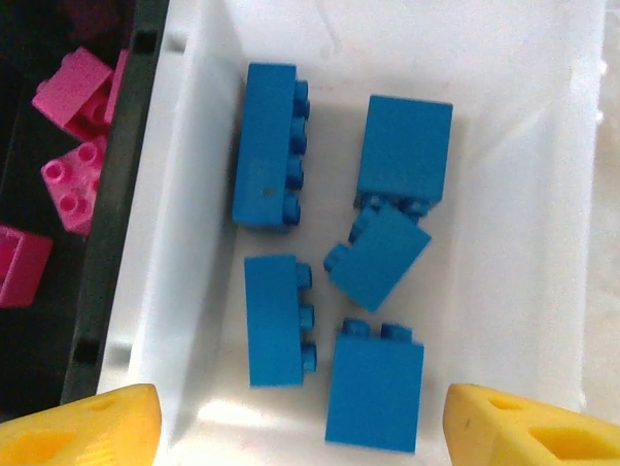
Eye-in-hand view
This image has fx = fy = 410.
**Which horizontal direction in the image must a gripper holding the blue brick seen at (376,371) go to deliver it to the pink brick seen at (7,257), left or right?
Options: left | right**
left

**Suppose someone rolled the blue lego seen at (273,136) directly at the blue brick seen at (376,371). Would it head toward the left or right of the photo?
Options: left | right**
right

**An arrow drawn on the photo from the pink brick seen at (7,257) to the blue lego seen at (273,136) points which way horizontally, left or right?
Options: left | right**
right

